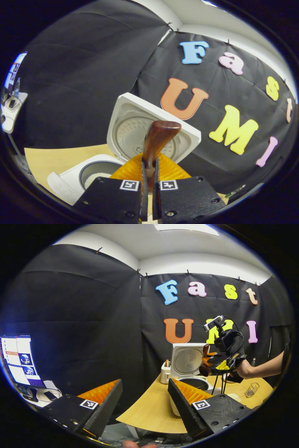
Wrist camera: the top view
Tell me the distance from the viewpoint to the wooden spoon seen at (158, 137).
~0.091 m.

Give me the depth of the spot at (180, 111).
~0.709 m.

Estimate the distance from the camera to the spot at (183, 141).
~0.211 m.

Depth to the lid seen at (130, 124), please.
~0.238 m.

Guess how far the spot at (146, 149) is from the lens.
~0.103 m.

Give me the depth of the spot at (73, 104).
~0.632 m.

What is the true 3D distance from the spot at (73, 104) to the lid seen at (130, 124)?
~0.695 m.

Check whether the distance from the camera to the spot at (67, 141) is below 1.3 m. Reply YES or NO.
YES.

